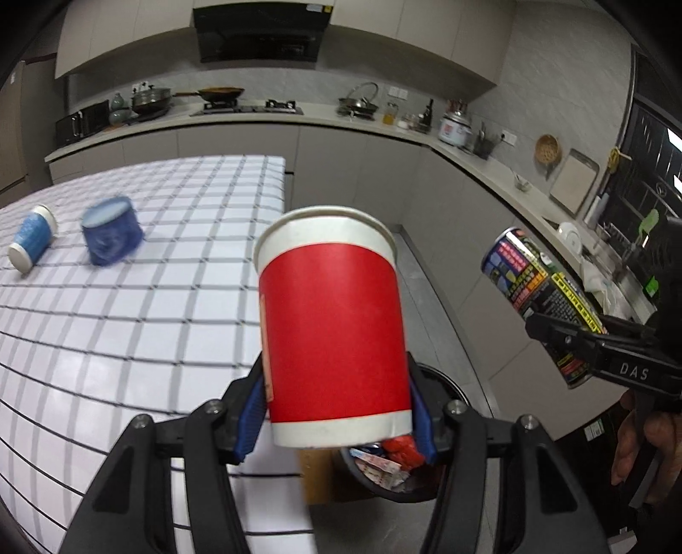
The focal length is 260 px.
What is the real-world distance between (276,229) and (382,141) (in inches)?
66.28

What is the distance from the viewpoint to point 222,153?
1.35 m

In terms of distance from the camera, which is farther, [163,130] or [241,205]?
[163,130]

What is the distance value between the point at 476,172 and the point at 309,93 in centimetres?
139.5

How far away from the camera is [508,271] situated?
0.16 m

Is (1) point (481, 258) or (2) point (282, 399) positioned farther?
(1) point (481, 258)

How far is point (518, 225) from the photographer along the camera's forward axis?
891 millimetres

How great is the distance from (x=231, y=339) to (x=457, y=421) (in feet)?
0.55

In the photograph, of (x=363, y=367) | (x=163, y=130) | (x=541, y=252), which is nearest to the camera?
(x=363, y=367)

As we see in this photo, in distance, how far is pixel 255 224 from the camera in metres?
0.30

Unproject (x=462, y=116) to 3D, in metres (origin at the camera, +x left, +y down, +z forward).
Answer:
(-0.954, -1.271, 1.425)

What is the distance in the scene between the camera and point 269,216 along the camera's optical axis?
1.042ft

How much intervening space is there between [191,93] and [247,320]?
1.77 metres

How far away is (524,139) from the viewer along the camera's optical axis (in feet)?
3.91

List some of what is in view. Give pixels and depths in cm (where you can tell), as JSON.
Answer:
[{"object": "open trash bin", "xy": [420, 480]}, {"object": "table", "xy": [141, 307], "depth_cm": 18.5}, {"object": "red paper cup", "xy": [333, 333], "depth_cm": 7.8}, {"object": "blurred blue tub", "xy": [112, 237], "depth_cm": 19.2}, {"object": "small blue cup", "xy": [32, 239]}]

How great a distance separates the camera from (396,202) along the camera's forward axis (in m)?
1.82

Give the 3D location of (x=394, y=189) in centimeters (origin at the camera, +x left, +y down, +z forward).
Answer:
(-44.2, -72.2, 173.6)

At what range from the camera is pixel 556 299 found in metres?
0.13
